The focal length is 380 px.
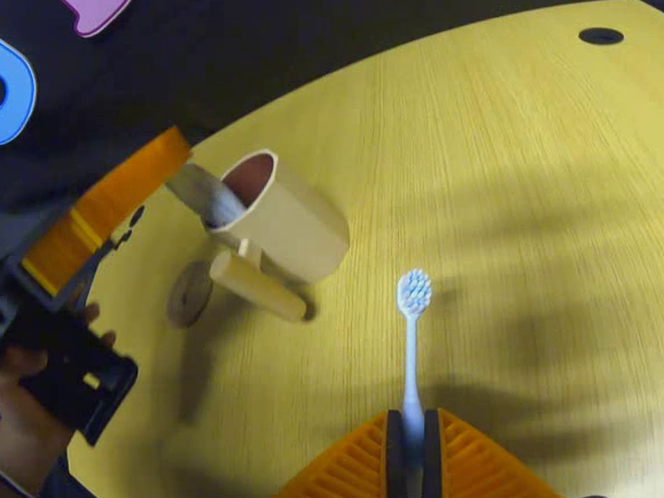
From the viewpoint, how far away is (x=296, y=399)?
0.262 meters

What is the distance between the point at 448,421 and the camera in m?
0.117

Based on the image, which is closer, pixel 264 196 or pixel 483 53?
pixel 264 196

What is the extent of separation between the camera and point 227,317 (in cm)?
36.1

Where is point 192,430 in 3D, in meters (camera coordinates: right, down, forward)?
(-0.153, 0.203, 0.314)

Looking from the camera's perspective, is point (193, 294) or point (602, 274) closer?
point (602, 274)

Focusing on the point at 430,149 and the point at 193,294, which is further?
the point at 193,294

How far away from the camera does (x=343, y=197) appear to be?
0.349 m

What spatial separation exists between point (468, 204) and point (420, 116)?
14.9 centimetres

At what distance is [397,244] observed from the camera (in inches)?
11.10

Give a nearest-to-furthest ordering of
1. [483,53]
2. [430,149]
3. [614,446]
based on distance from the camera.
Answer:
[614,446] < [430,149] < [483,53]

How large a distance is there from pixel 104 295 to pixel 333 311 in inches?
21.88

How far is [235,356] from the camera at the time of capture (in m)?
0.326

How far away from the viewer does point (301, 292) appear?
31.7 centimetres

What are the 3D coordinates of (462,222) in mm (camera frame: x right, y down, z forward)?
(95, -23, 258)

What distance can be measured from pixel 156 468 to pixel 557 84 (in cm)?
63.8

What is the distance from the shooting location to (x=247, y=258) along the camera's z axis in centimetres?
23.9

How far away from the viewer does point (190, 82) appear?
50.5 cm

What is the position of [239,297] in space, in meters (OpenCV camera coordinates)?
(-0.096, 0.055, 0.365)

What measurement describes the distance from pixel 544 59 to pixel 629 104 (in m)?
0.128

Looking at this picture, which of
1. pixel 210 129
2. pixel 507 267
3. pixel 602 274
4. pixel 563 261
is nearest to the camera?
pixel 602 274

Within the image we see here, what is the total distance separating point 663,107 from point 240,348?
45.6 centimetres

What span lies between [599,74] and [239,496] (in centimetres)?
55.7
